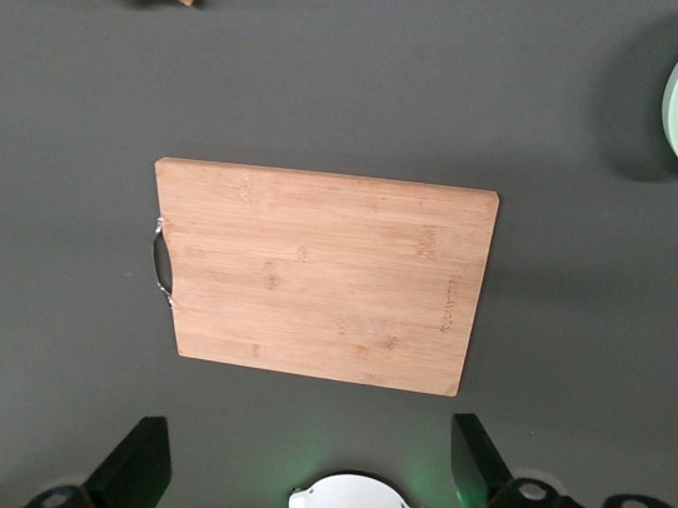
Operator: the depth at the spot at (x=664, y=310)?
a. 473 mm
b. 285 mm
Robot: a. 473 mm
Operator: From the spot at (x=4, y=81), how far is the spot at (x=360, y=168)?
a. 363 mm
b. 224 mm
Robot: a. 363 mm
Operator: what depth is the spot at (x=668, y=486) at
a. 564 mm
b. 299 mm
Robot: a. 564 mm
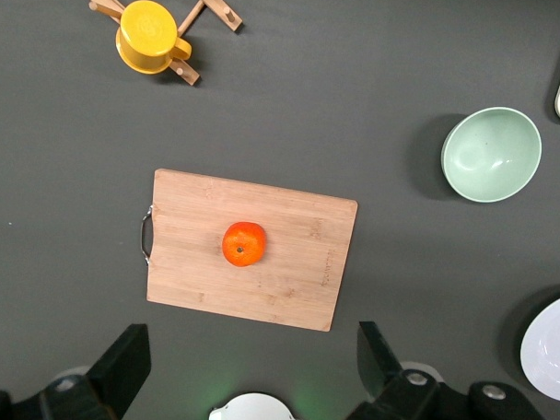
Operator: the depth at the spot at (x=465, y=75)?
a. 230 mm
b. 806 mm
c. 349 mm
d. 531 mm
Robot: d. 531 mm
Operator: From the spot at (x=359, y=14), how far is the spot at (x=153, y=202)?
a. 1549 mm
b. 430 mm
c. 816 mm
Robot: b. 430 mm
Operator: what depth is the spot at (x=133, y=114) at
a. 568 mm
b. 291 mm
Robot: a. 568 mm
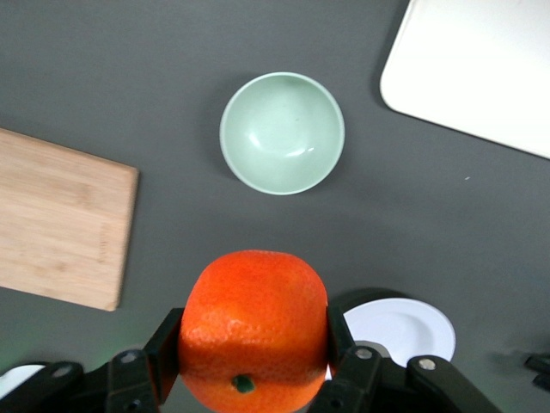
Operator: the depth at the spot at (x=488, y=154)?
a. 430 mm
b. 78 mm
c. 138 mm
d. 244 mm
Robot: a. 430 mm
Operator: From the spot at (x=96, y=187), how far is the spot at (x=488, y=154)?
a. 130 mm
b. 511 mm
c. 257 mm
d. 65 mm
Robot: b. 511 mm
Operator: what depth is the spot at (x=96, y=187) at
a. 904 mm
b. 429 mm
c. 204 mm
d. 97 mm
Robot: b. 429 mm
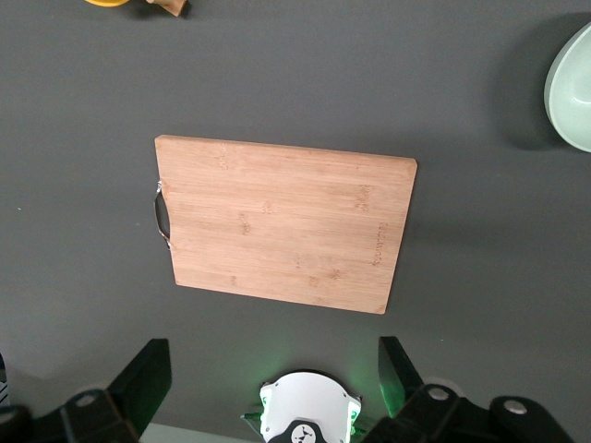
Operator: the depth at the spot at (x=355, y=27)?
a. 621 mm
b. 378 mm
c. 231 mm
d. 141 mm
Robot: b. 378 mm
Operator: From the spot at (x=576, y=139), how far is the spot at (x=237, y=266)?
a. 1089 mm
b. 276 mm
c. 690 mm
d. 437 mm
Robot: d. 437 mm
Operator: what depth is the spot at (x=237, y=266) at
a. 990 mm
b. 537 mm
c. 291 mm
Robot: b. 537 mm
